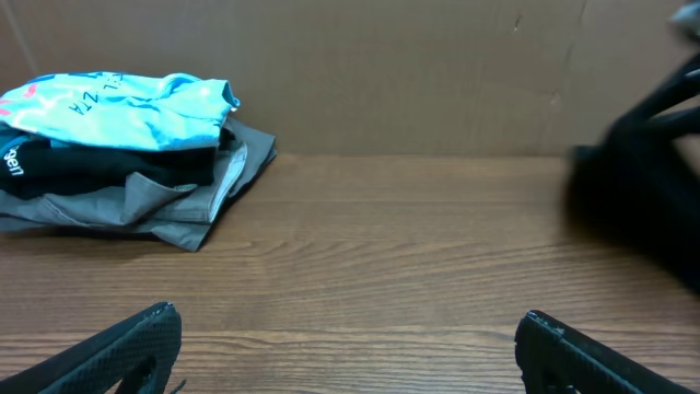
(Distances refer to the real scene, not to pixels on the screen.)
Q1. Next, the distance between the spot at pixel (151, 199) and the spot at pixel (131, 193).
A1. 1.8 cm

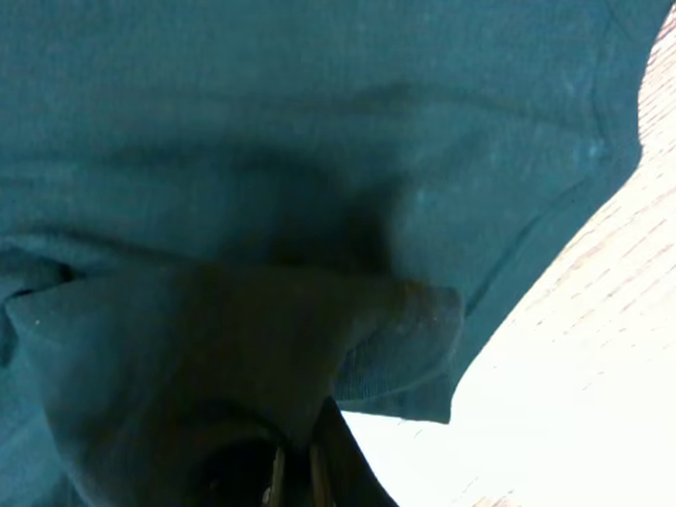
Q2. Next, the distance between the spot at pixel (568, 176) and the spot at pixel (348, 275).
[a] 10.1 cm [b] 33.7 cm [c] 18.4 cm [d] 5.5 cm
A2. a

